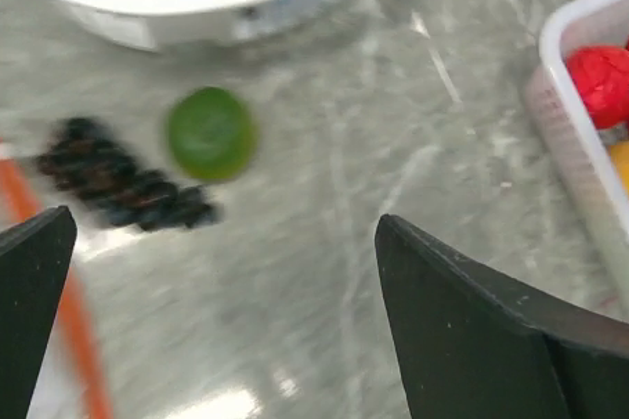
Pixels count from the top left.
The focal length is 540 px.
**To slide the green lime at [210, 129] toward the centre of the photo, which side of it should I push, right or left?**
left

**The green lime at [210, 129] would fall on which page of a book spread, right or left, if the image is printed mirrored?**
right

